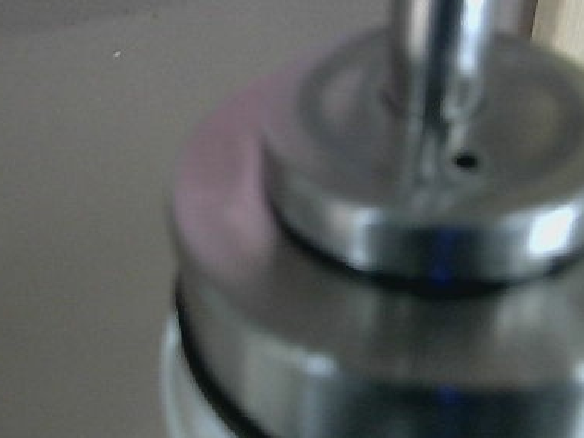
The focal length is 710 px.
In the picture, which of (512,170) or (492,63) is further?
(492,63)

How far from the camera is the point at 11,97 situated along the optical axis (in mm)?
255

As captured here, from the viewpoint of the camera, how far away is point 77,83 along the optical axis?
0.856 ft

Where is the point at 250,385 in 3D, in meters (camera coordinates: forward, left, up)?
(0.166, 0.009, -0.038)

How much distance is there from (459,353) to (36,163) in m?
0.190

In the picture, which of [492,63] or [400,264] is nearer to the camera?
[400,264]

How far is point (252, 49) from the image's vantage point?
0.916ft

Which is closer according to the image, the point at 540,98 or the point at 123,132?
the point at 540,98

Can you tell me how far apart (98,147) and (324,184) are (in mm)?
149

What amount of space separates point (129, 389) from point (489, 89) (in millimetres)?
277

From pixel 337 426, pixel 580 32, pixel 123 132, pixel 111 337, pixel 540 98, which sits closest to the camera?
pixel 337 426

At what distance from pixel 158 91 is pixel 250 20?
0.045 m

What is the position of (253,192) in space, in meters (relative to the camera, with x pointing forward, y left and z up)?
(0.189, 0.010, 0.007)

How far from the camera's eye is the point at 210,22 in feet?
0.867

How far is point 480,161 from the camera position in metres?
0.167

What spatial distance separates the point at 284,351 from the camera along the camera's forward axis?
0.507 feet

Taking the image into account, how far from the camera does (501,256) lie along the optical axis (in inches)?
6.17

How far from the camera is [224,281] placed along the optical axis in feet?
0.554

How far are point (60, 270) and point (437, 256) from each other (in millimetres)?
210

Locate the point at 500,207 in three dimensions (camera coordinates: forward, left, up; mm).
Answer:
(155, -46, 3)

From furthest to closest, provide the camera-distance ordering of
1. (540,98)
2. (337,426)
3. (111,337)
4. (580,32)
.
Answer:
(111,337) → (580,32) → (540,98) → (337,426)

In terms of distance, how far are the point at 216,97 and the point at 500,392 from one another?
0.589ft

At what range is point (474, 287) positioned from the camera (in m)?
0.160
